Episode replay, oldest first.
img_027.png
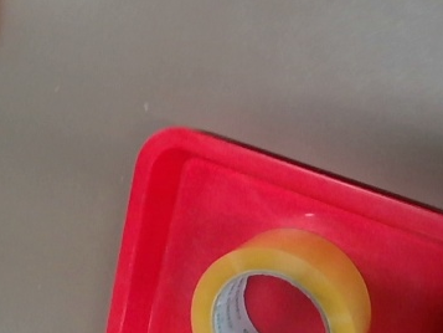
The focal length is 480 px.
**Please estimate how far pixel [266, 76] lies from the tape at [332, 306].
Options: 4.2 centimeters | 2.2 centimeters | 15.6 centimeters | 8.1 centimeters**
15.6 centimeters

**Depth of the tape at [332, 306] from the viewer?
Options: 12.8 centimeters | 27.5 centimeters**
27.5 centimeters

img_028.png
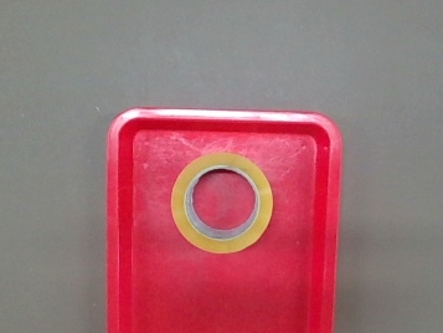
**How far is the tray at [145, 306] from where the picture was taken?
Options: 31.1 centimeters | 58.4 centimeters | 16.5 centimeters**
58.4 centimeters

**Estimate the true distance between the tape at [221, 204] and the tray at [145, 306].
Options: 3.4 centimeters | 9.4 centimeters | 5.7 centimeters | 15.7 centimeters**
15.7 centimeters

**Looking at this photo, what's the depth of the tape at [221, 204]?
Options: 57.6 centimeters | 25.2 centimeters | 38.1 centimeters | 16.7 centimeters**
57.6 centimeters

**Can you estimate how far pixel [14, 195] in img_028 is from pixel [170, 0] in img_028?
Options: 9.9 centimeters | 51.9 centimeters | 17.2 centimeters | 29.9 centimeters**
29.9 centimeters

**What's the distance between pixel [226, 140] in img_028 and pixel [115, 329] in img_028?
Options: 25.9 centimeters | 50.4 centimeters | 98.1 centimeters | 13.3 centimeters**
25.9 centimeters

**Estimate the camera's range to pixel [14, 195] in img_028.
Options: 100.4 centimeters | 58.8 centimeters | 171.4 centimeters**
58.8 centimeters

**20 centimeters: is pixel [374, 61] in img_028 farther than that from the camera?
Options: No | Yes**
Yes

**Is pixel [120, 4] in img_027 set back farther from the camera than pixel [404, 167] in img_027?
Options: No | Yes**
Yes

